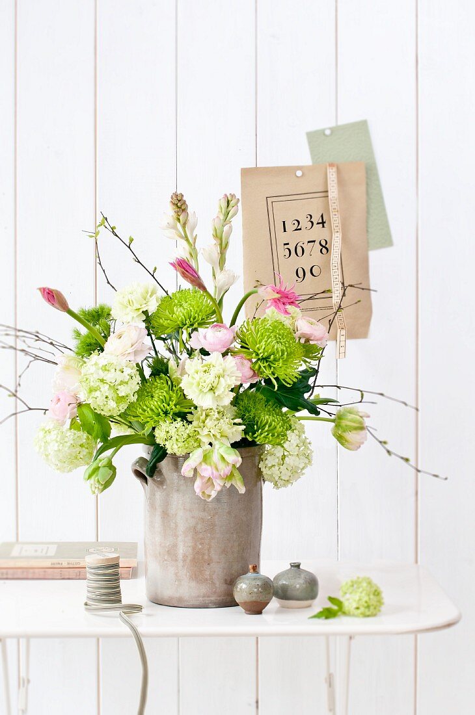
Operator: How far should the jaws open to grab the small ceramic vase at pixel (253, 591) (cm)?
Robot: Somewhere near 6 centimeters.
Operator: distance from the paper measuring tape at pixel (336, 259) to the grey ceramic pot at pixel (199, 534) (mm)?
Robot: I'd say 627 millimeters.
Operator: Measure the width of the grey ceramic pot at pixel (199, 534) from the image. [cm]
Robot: Best guess: 16 centimeters.
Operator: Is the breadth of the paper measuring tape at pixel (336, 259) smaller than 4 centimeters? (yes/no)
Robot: Yes.
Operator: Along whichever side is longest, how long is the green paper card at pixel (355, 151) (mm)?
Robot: around 232 millimeters
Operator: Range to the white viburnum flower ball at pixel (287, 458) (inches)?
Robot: Approximately 64 inches.
